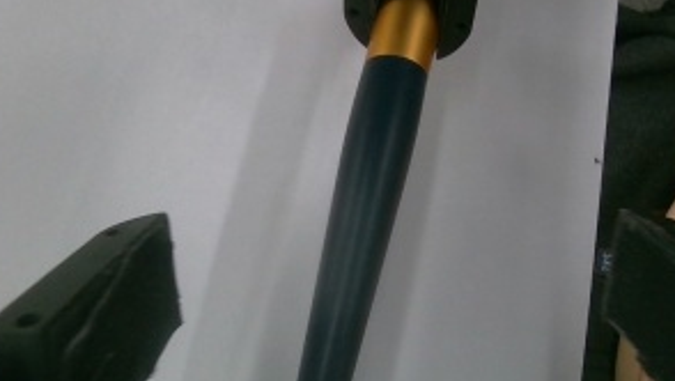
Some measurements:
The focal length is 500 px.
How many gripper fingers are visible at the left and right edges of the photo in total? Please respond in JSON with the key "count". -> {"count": 2}
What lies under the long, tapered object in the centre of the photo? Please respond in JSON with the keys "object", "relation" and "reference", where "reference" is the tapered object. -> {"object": "white surface", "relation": "under", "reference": "tapered object"}
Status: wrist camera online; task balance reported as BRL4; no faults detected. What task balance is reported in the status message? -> The reported task balance is BRL4.
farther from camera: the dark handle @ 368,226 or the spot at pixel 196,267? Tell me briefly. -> Farther: the spot at pixel 196,267
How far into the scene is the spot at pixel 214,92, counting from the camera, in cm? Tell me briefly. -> The spot at pixel 214,92 sits about 18.4 centimetres away.
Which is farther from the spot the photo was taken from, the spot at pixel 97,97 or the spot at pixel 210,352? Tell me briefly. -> Probably the spot at pixel 97,97.
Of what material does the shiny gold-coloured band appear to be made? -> The gold-coloured band appears to be made of metal.
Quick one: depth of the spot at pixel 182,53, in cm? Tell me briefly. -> Around 18.8 centimetres.
